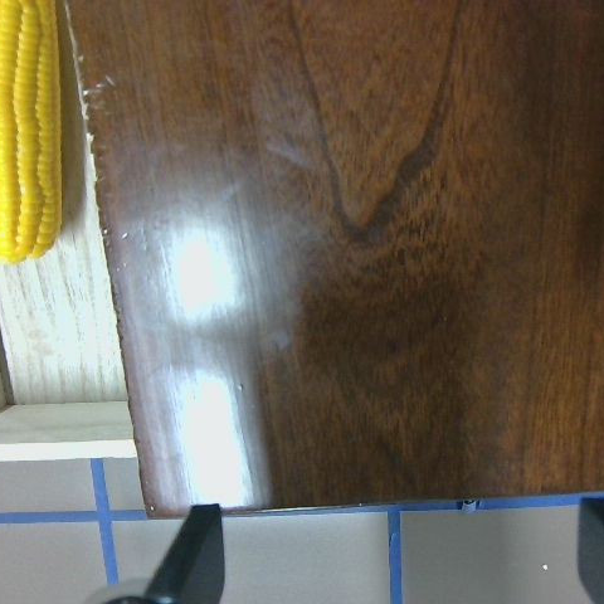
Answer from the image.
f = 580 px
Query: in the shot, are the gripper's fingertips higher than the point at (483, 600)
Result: Yes.
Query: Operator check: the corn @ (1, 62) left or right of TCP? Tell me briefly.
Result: Left, no doubt.
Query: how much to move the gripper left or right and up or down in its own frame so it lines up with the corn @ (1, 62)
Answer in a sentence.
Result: It's 16.7 centimeters to the left and 15.2 centimeters up in the gripper's frame.
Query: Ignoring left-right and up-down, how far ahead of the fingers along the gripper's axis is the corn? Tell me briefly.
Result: 11.2 centimeters along the approach axis.
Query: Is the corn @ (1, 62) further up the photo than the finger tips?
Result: Yes.
